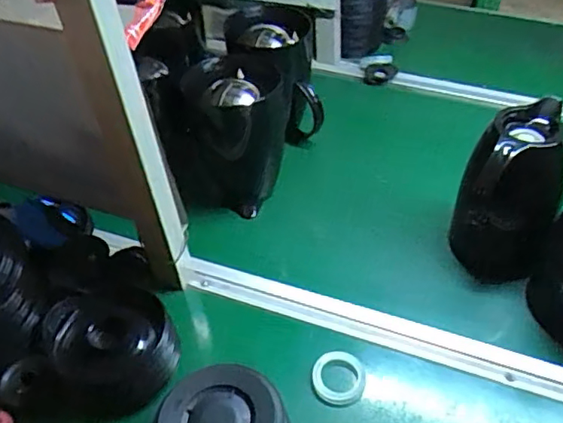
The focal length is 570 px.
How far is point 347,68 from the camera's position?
1.02 metres

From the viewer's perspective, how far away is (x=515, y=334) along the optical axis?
650 millimetres

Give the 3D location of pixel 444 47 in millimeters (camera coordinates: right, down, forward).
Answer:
(295, -298, 1017)

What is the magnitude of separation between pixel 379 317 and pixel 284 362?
12.4cm

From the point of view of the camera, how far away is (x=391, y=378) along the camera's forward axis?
60.8 centimetres

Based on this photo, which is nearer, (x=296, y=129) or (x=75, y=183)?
(x=75, y=183)

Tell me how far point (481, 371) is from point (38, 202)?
0.60 metres

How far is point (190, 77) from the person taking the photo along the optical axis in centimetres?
74.6

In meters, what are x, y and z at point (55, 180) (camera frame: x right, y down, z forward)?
(-0.282, -0.038, 0.738)

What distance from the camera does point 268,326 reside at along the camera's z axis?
0.68 meters

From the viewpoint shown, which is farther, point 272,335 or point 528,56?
point 528,56

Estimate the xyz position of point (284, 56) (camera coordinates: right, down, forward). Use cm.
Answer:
(0.5, -21.1, 78.6)

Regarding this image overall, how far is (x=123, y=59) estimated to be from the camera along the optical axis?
52.5 cm

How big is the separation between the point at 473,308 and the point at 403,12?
615mm

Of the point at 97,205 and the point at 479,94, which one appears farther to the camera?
the point at 479,94

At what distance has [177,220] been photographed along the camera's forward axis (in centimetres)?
66.9

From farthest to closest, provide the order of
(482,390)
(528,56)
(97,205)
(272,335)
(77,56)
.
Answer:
1. (528,56)
2. (97,205)
3. (272,335)
4. (482,390)
5. (77,56)

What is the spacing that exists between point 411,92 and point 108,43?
0.60 meters

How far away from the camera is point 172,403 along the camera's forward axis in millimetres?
552

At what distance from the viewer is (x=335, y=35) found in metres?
1.03

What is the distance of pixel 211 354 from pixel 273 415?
167 millimetres

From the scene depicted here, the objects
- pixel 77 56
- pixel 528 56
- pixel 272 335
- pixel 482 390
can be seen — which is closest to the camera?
pixel 77 56

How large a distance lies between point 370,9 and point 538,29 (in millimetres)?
303
